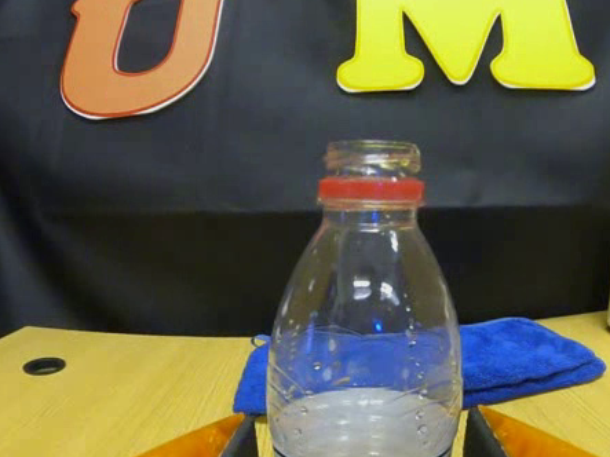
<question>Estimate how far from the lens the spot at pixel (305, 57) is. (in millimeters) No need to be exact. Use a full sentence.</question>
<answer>The z-distance from the camera to the spot at pixel (305, 57) is 502mm.</answer>
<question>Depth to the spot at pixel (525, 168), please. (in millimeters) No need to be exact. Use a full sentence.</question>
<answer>The spot at pixel (525, 168) is at a depth of 460mm.</answer>
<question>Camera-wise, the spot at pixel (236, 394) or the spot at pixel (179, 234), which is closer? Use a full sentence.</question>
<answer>Measured from the camera, the closer of the spot at pixel (236, 394) and the spot at pixel (179, 234) is the spot at pixel (236, 394).</answer>
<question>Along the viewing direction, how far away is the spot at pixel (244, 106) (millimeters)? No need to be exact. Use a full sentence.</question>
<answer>The depth of the spot at pixel (244, 106) is 511mm.</answer>
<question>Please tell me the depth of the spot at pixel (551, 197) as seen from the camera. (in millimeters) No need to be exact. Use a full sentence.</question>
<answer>The distance from the camera to the spot at pixel (551, 197) is 459mm.</answer>
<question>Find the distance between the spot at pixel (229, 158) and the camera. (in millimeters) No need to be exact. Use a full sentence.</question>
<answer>The spot at pixel (229, 158) is at a depth of 512mm.</answer>
